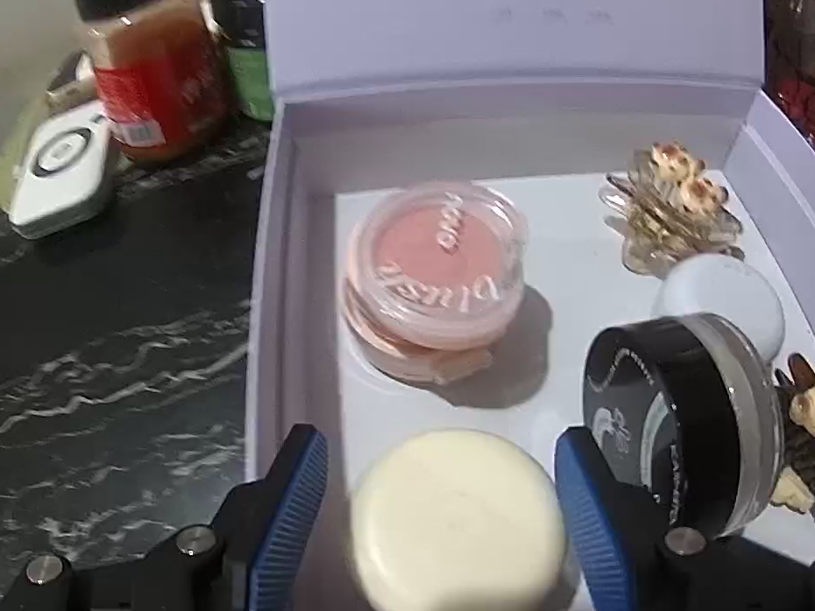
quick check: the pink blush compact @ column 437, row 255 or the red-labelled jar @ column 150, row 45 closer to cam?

The pink blush compact, I think.

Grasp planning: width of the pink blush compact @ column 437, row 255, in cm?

Roughly 5.1 centimeters.

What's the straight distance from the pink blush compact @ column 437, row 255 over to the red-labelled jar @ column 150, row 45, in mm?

Around 180 millimeters.

